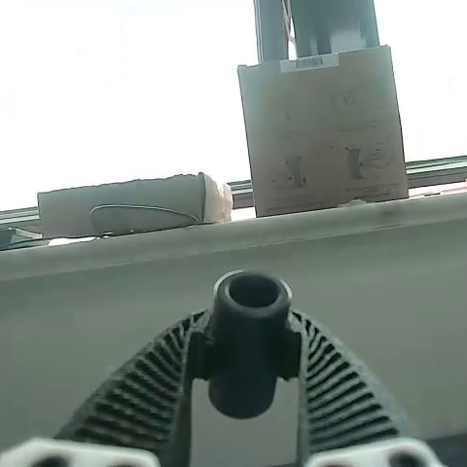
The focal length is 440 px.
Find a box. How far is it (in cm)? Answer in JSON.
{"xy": [322, 112], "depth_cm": 52.2}
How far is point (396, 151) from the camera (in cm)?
52.3
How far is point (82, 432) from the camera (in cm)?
7.7
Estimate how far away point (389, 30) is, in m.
0.78
